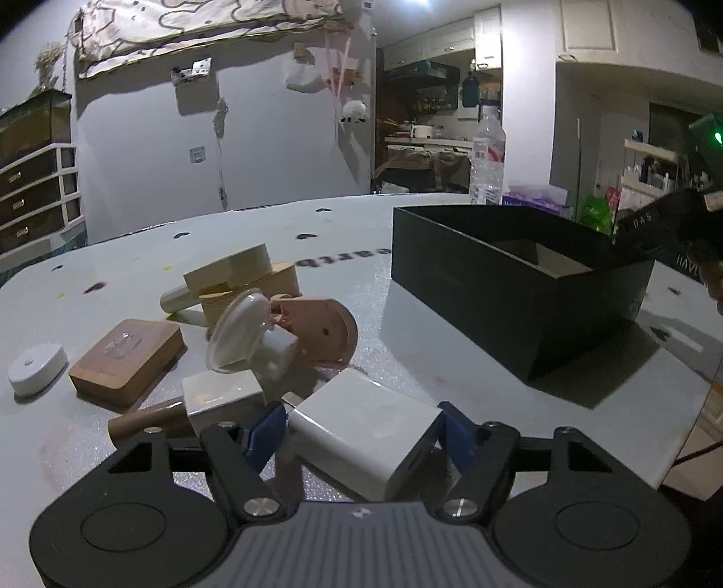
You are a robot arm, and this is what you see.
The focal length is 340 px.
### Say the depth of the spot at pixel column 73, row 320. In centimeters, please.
The spot at pixel column 73, row 320 sits about 24.7 cm away.

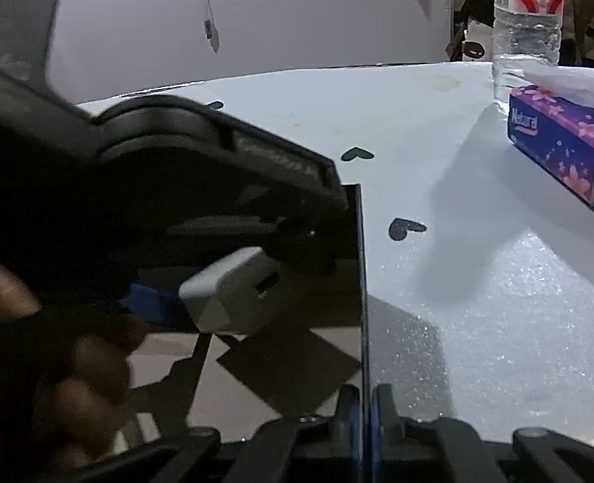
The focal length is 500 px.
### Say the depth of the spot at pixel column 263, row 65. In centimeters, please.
The spot at pixel column 263, row 65 sits about 118.2 cm away.

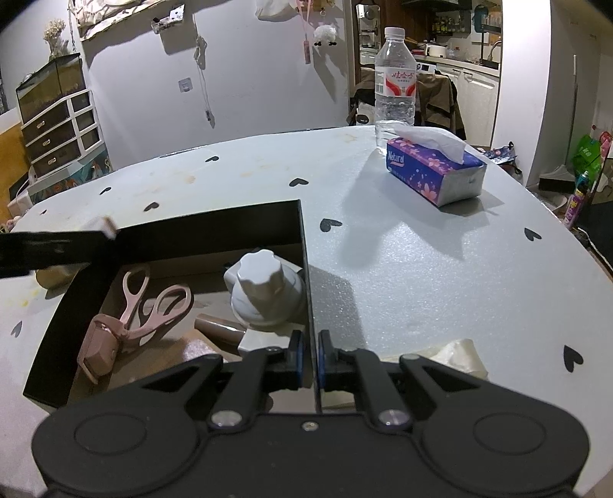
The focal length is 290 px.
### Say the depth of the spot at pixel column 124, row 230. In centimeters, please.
The spot at pixel column 124, row 230 sits about 22.2 cm away.

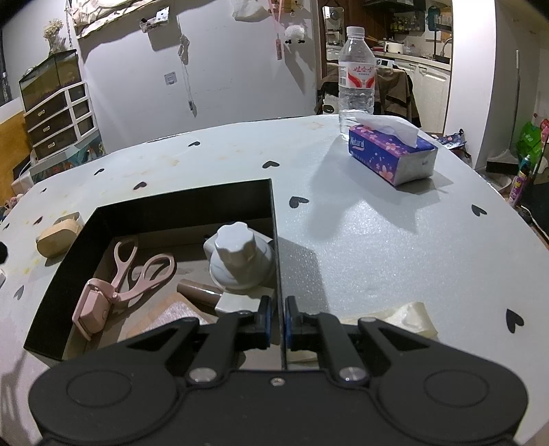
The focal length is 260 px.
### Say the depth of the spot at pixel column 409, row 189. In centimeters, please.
The spot at pixel column 409, row 189 sits about 31.8 cm away.

